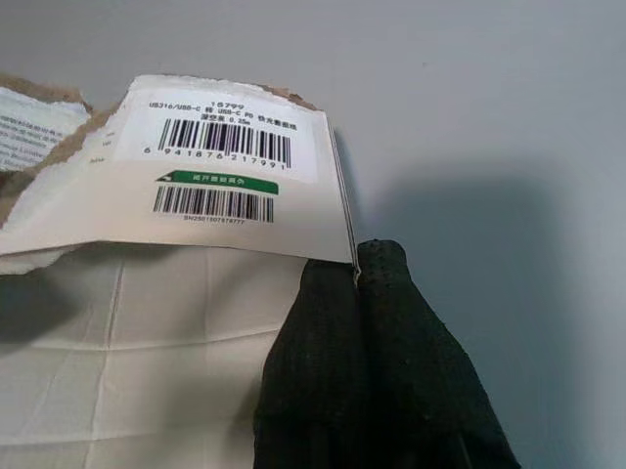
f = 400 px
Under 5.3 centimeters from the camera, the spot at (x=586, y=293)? no
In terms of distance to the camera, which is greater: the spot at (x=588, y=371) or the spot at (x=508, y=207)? the spot at (x=508, y=207)
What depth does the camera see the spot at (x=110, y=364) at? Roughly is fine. roughly 11 centimeters
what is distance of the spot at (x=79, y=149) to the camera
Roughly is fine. roughly 10 centimeters
